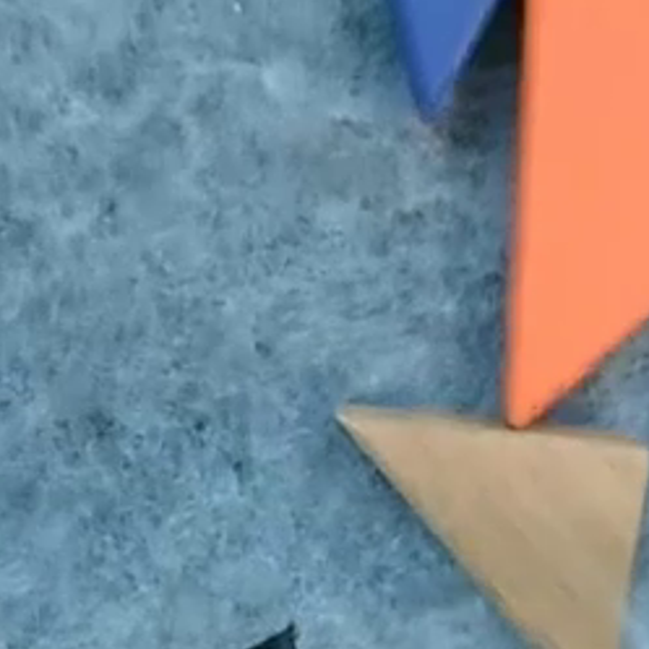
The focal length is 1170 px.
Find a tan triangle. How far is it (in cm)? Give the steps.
Pixel: (535, 506)
Opposite edges: (469, 571), (626, 438)
Apparent size = sqrt((626 - 469)^2 + (571 - 438)^2) = 206 px
Physical size ≈ 2.4 cm
Distance from the camera = focal length * physical size / apparent size = 1170 * 2.4 / 206 = 13.6 cm
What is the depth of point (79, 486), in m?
0.138
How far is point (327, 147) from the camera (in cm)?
12.5
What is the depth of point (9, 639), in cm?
14.5
